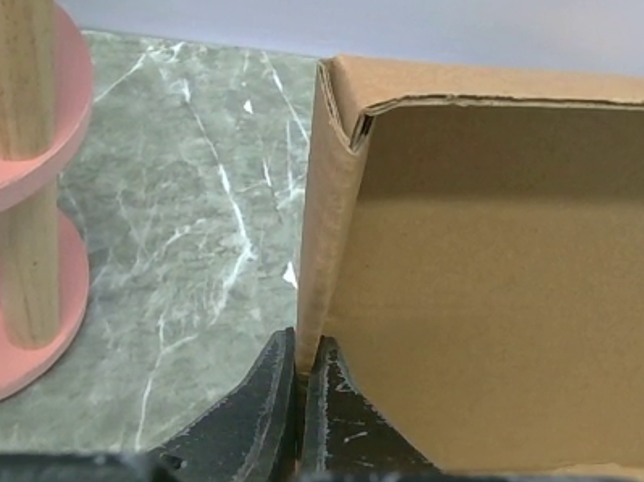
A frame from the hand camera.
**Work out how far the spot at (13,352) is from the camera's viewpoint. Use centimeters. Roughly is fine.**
Estimated at 37cm.

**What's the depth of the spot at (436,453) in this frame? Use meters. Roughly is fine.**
Its depth is about 0.19m.

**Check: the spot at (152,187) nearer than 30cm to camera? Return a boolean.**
False

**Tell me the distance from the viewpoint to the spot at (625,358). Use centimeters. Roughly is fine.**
Around 18cm.

